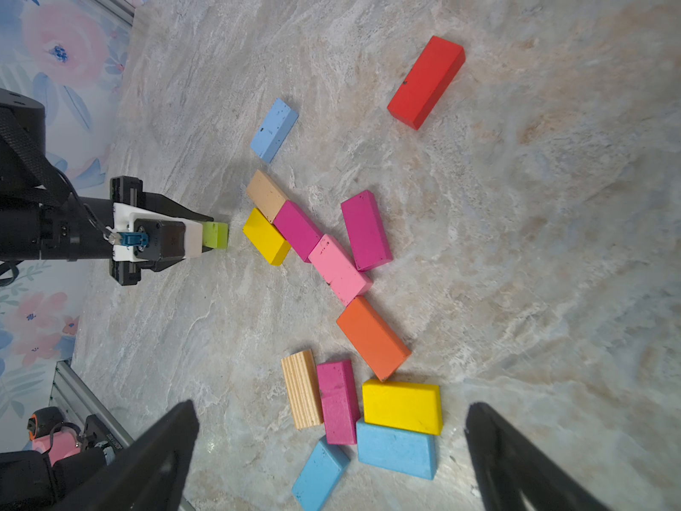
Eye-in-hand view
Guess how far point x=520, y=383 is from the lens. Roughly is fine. Roughly 20 centimeters
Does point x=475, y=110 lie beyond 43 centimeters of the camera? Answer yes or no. No
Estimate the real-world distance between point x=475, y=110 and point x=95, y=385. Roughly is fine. Roughly 69 centimeters
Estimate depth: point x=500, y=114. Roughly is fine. Roughly 22 centimeters
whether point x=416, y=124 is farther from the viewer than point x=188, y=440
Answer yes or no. Yes
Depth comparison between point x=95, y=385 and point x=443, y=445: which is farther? Point x=95, y=385
